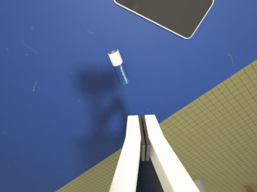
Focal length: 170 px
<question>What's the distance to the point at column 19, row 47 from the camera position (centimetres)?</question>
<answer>It's about 32.9 centimetres away.</answer>
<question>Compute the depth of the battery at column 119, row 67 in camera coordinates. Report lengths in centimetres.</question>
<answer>The battery at column 119, row 67 sits about 33.1 centimetres away.</answer>
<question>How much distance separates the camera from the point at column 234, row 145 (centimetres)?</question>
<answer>Somewhere near 148.9 centimetres.</answer>
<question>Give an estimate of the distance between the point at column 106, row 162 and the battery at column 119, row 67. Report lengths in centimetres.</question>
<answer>I get 147.6 centimetres.</answer>
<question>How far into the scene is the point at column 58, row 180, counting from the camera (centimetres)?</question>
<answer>I'd say 59.3 centimetres.</answer>
